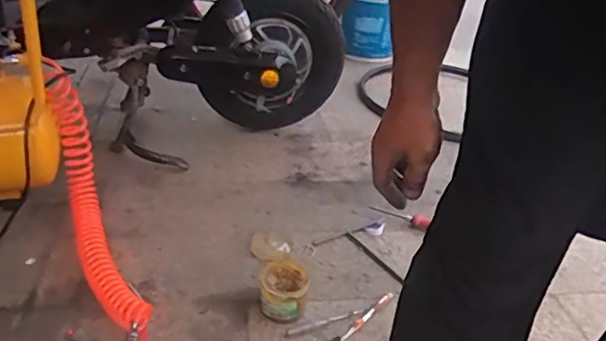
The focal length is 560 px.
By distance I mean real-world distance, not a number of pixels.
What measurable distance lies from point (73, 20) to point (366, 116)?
96.1cm

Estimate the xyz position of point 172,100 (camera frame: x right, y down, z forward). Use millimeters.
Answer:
(-377, -202, 1587)

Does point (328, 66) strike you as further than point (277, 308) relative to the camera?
Yes

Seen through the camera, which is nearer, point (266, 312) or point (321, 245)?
point (266, 312)

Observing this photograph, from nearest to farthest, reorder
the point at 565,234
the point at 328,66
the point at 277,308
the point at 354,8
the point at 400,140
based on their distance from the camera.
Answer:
the point at 565,234 → the point at 400,140 → the point at 277,308 → the point at 328,66 → the point at 354,8

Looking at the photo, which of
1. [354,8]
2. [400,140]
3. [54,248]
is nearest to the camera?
[400,140]

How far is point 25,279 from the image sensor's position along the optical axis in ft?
3.146

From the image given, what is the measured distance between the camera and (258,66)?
1.352m

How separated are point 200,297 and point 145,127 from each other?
67.6cm

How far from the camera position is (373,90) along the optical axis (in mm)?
1906

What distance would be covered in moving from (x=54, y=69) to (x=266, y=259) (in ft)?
1.795

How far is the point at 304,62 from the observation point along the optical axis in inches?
56.28

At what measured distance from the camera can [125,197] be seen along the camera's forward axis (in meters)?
1.223

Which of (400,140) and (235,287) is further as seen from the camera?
(235,287)

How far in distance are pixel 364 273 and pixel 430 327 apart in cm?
53.7

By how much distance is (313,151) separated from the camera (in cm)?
146.2

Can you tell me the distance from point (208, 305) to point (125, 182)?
1.422ft

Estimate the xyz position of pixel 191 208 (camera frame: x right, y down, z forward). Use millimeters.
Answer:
(-245, 83, 1207)

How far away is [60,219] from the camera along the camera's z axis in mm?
1107

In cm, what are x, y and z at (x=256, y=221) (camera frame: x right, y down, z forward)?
(-10.1, 10.9, 119.1)

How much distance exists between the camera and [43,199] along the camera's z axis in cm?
109.7

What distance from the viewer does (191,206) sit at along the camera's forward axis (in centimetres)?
121.4

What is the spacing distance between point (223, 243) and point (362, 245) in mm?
288
